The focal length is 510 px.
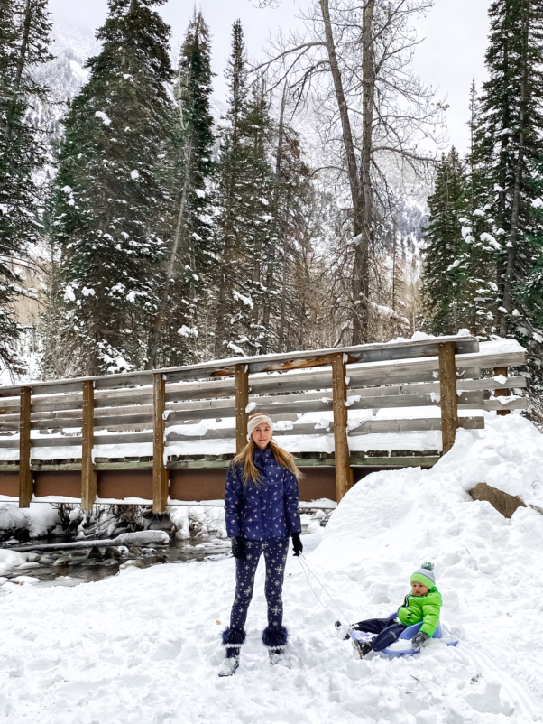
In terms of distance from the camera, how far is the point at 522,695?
290 centimetres

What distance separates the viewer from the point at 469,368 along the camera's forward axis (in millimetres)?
6716

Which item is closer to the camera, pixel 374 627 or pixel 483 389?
pixel 374 627

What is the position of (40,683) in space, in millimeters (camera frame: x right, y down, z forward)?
(-1503, 2088, 3321)

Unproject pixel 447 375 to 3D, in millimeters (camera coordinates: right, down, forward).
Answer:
(2268, 168, 6575)

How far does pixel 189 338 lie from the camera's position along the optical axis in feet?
66.4

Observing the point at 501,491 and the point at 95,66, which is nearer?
the point at 501,491

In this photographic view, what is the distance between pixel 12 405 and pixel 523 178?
17482 mm

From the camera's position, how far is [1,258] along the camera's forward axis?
15.7 metres

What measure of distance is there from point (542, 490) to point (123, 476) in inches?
258

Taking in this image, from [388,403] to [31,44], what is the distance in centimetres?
1998

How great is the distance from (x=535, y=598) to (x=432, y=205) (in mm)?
26829

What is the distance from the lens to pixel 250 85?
12.0 meters

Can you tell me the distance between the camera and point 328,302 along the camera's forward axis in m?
12.2

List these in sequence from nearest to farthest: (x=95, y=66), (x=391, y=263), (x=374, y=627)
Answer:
(x=374, y=627)
(x=391, y=263)
(x=95, y=66)

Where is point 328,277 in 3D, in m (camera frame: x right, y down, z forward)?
(1.37, -2.02, 12.22)

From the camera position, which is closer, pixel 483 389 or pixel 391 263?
pixel 483 389

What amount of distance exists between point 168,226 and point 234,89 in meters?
9.61

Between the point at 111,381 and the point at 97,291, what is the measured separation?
7741 millimetres

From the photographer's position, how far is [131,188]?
1674cm

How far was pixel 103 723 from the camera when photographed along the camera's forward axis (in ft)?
9.19

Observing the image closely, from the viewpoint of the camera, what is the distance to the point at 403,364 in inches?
271

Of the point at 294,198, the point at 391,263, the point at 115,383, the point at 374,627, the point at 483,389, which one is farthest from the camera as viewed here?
the point at 294,198
